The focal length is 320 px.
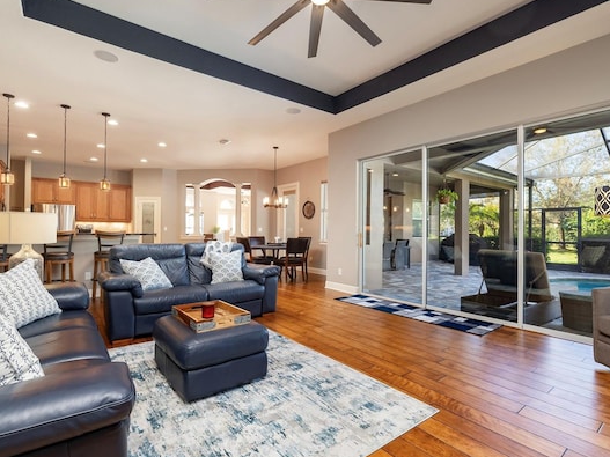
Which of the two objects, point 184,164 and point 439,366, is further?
point 184,164

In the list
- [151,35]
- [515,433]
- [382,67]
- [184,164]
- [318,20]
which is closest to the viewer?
[515,433]

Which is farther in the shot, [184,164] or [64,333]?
[184,164]

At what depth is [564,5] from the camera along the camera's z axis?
2.78 metres

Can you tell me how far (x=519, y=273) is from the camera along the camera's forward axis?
12.2 feet

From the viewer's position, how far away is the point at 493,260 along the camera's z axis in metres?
4.02

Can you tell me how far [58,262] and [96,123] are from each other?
2.40 metres

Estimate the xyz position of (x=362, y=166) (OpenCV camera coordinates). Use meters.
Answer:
(0.99, -1.07, 5.55)

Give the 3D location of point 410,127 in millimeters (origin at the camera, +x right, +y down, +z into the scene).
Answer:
(1508, -1447, 4673)

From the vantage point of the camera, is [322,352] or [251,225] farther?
[251,225]

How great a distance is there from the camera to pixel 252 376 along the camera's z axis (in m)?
2.29

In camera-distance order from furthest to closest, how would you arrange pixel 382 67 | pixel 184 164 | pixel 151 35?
1. pixel 184 164
2. pixel 382 67
3. pixel 151 35

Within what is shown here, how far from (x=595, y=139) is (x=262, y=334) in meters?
3.75

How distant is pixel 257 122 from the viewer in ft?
17.4

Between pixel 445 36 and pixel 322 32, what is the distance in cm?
132

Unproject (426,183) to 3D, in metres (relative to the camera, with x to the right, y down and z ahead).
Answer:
(1.72, -0.64, 4.62)

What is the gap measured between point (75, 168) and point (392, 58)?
868 centimetres

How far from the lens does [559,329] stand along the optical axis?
3443mm

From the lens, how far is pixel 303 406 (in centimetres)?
201

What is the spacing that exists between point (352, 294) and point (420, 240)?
1.46 meters

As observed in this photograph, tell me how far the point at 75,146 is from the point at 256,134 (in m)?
4.06

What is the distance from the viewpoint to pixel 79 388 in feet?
3.28

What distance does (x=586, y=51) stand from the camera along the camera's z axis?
3153 mm
